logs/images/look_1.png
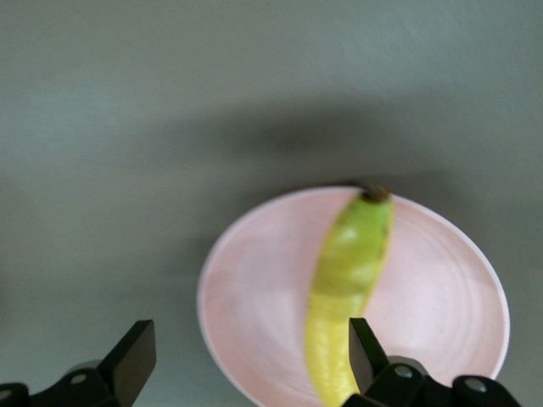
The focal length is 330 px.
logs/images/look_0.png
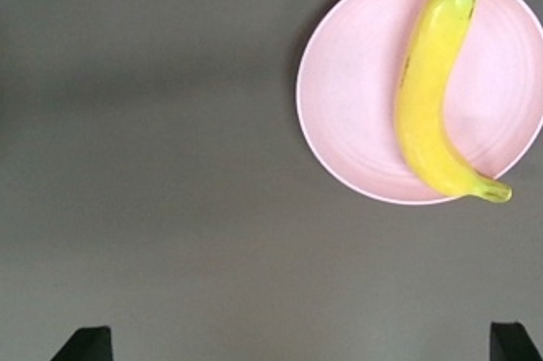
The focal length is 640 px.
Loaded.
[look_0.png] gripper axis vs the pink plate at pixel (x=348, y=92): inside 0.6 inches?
No.
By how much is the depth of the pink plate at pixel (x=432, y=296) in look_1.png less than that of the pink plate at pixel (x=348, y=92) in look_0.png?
11.1 inches.
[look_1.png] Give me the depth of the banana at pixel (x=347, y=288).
Roughly 7.6 inches.
